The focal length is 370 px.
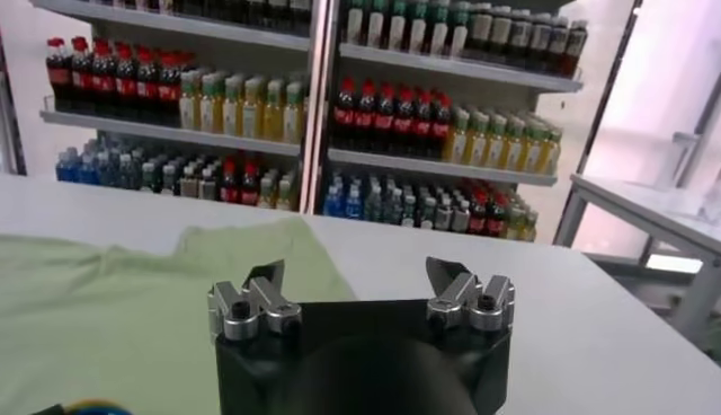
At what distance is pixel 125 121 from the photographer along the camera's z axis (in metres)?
1.292

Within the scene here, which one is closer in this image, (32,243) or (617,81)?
(32,243)

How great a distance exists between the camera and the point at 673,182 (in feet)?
4.084

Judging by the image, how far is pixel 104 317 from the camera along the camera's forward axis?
0.318 metres

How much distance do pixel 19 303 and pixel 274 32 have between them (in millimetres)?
1184

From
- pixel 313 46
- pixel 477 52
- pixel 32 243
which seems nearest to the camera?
pixel 32 243

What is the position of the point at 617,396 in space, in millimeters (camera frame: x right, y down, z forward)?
(217, 157, 316)

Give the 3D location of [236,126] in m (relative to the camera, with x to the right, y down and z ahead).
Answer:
(-0.463, -0.305, 1.342)

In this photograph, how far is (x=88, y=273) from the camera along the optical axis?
0.370 metres

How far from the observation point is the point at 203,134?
1315mm

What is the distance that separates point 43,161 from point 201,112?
1.403 m

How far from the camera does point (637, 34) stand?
6.006ft

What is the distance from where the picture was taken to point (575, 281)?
0.501 metres

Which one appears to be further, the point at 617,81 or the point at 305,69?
the point at 617,81

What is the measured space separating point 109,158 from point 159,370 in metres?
1.373

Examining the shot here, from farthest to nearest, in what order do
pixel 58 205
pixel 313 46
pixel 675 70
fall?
pixel 675 70
pixel 313 46
pixel 58 205

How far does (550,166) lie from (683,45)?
117.4 centimetres

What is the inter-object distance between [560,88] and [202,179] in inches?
53.98

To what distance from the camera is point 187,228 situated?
1.598 feet

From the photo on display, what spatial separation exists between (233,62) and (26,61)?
1.219 m

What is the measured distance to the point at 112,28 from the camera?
58.87 inches

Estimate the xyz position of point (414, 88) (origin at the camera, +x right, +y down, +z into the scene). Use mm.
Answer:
(204, -509, 1542)

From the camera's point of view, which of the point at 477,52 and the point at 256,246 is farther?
the point at 477,52
